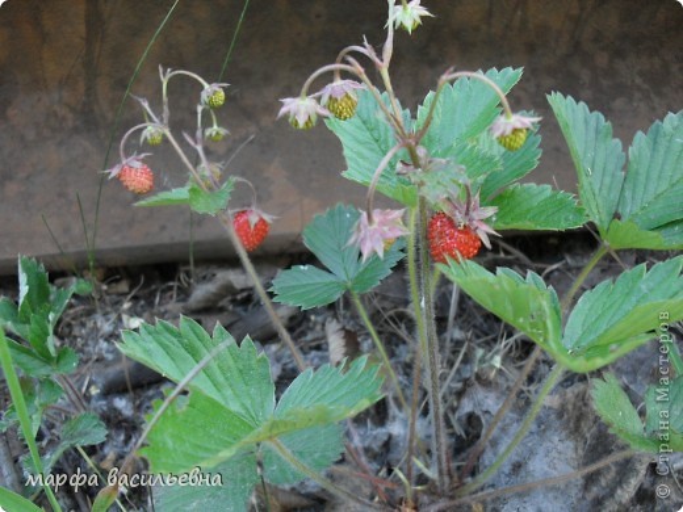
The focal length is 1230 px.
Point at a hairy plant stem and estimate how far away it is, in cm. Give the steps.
Pixel: (431, 355)
Endpoints: (420, 200), (444, 489)
Apparent size = √((444 - 420)² + (489 - 200)²) = 290 px
Actual size ≈ 7.6 cm
Depth = focal length · actual size / apparent size = 1230 · 7.6 / 290 = 32.2 cm
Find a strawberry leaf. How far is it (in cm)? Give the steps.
Pixel: (244, 411)
Endpoints: (158, 401), (376, 401)
Apparent size = 376 - 158 = 218 px
Actual size ≈ 5.3 cm
Depth = focal length · actual size / apparent size = 1230 · 5.3 / 218 = 29.9 cm
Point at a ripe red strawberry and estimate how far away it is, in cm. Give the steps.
Pixel: (451, 239)
Endpoints: (427, 227), (478, 251)
Apparent size = √((478 - 427)² + (251 - 227)²) = 56 px
Actual size ≈ 1.3 cm
Depth = focal length · actual size / apparent size = 1230 · 1.3 / 56 = 28.6 cm
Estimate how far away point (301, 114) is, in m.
0.29
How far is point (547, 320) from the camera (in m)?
0.26
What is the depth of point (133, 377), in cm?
40.1
